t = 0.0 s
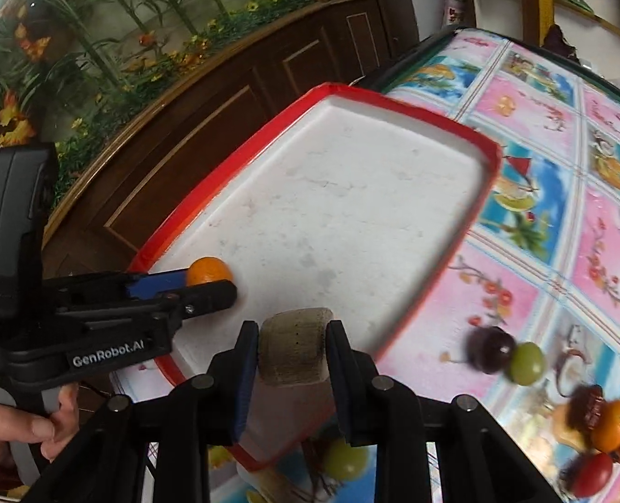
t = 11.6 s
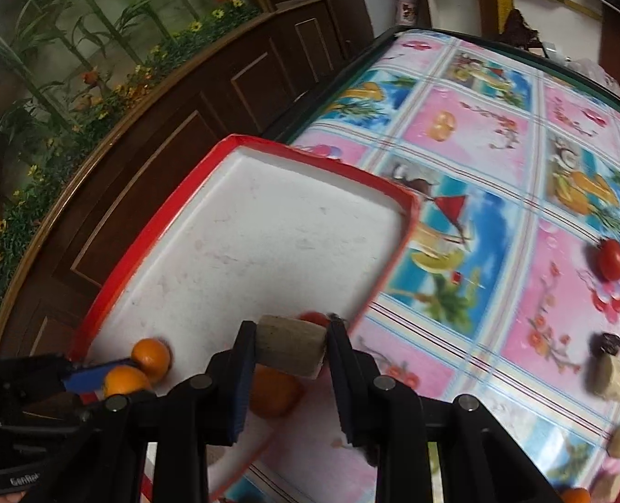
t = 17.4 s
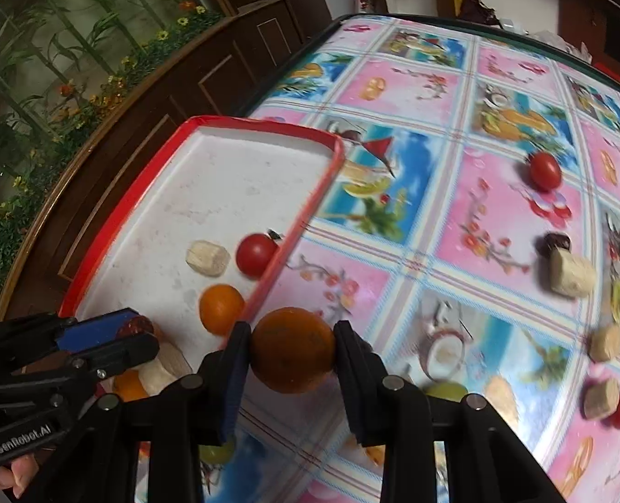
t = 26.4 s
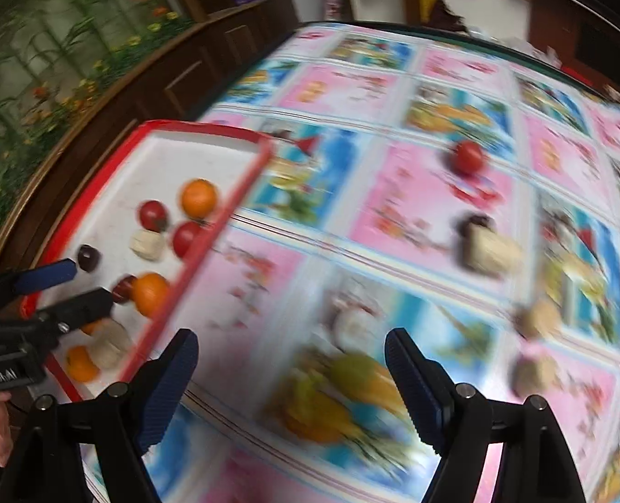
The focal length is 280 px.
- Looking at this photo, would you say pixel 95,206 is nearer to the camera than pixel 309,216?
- No
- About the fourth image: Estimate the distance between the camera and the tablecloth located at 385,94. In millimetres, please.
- It's roughly 297 mm from the lens.
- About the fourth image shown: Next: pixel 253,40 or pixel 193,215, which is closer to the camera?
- Pixel 193,215 is closer.
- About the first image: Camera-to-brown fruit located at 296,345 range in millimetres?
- 114 mm, roughly.
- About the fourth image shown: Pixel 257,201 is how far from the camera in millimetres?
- Around 247 mm.
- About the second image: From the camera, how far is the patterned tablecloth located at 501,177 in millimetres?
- Around 207 mm.
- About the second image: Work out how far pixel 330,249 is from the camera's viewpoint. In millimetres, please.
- Depth: 213 mm.
